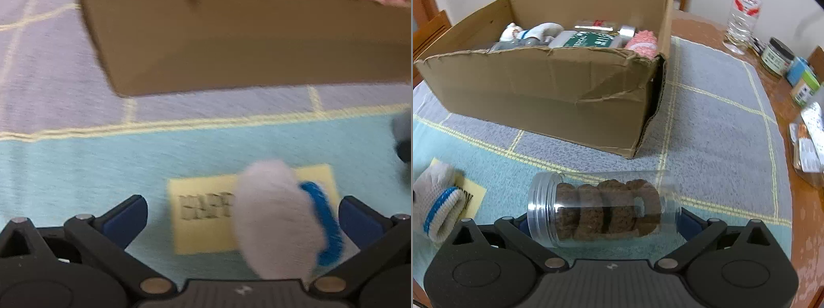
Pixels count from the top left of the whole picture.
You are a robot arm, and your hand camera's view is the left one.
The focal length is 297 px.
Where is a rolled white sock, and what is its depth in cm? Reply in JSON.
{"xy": [278, 223], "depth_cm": 18.3}
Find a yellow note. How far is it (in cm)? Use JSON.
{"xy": [203, 215], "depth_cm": 19.0}
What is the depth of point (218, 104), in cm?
23.1
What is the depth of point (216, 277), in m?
0.171
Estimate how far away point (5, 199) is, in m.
0.168
